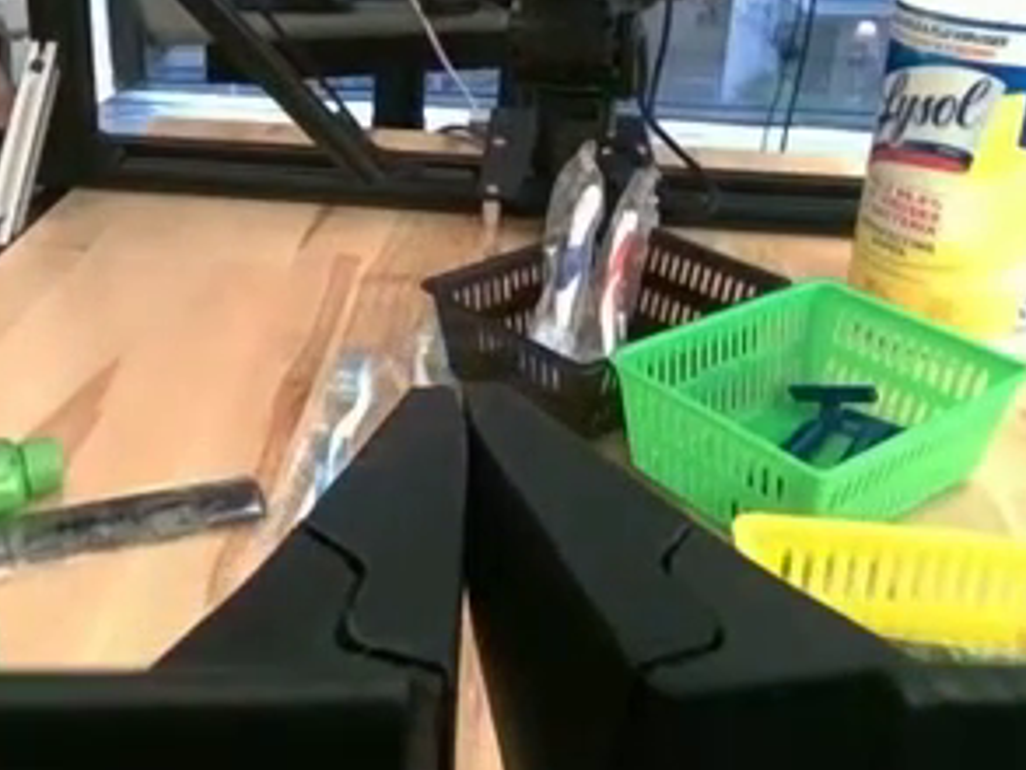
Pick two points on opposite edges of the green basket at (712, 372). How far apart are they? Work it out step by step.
True size ≈ 16.1 cm
Opposite edges: (625, 407), (1011, 398)
Apparent size = √((1011 - 625)² + (407 - 398)²) = 386 px
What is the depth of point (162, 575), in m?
0.446
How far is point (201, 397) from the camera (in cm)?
57.5
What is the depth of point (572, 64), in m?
0.741
